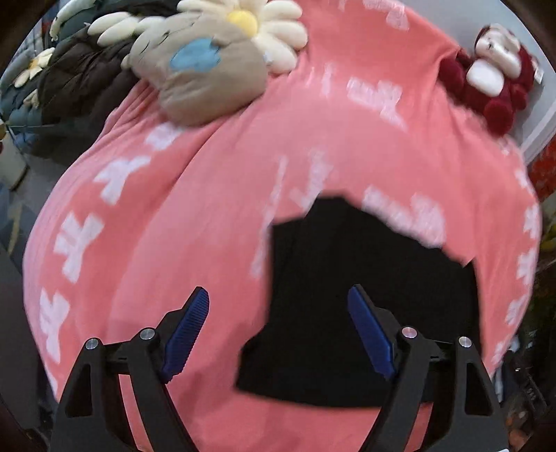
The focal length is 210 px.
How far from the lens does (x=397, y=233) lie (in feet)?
0.95

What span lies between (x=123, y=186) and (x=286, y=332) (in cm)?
34.0

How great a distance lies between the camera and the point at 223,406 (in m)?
0.17

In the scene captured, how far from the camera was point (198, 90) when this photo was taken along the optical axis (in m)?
0.35

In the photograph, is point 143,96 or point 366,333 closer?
point 366,333

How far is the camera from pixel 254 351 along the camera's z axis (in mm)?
193

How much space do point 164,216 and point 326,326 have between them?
26.7 centimetres

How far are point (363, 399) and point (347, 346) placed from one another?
0.08 meters

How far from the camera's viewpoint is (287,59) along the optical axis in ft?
1.85

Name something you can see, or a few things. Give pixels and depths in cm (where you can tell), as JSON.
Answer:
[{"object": "pink blanket", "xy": [195, 222], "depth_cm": 27.7}, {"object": "beige cushion", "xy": [205, 76], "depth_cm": 33.9}, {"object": "white daisy-shaped plush", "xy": [253, 24]}, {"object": "black garment", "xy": [322, 295], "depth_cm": 23.0}]

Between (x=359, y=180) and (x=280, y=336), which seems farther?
(x=359, y=180)

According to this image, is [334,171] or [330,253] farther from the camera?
[334,171]

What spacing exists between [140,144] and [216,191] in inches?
9.68

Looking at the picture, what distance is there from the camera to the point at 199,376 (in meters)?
0.19

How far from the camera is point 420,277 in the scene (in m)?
0.26

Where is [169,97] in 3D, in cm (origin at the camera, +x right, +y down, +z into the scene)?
(-24.2, -30.0, 36.0)

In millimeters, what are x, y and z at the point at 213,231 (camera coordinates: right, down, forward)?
(-85, -3, 269)

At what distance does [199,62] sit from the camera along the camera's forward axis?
12.72 inches
